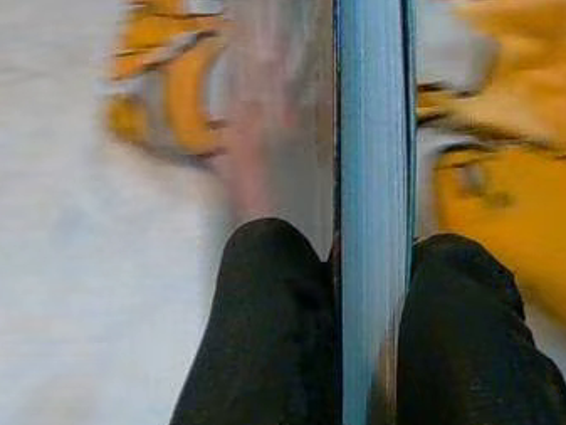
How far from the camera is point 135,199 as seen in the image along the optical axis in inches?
20.29

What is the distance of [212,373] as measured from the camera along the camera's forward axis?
0.067 metres

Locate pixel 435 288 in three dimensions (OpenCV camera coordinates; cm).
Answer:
(1.7, 0.8, 7.6)

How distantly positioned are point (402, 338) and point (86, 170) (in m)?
0.525

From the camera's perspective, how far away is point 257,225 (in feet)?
0.299

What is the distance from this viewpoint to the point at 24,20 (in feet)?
3.084

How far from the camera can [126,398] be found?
0.364 metres

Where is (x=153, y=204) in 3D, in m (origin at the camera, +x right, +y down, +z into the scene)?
(-0.094, -0.006, 0.503)

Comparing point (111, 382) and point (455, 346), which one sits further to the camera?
point (111, 382)

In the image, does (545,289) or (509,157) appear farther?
(509,157)

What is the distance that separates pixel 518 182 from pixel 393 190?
1.018ft

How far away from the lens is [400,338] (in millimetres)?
76

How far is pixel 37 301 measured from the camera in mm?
442

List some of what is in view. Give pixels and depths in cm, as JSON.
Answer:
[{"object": "book", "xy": [363, 56], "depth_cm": 8.5}]

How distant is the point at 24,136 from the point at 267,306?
2.049 ft

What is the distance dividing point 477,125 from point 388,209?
1.175 feet

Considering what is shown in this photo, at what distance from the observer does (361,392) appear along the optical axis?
0.253ft

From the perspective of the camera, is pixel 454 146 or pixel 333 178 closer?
pixel 333 178
